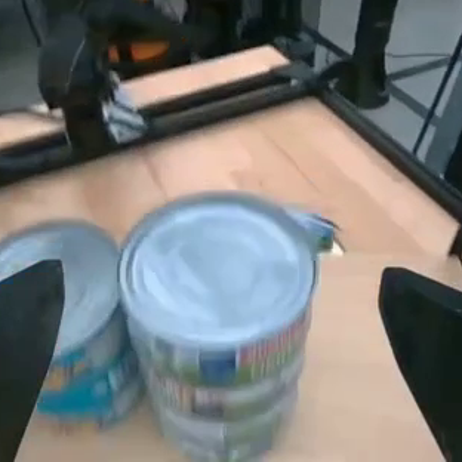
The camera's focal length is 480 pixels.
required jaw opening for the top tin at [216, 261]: 3.2 inches
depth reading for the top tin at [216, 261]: 8.0 inches
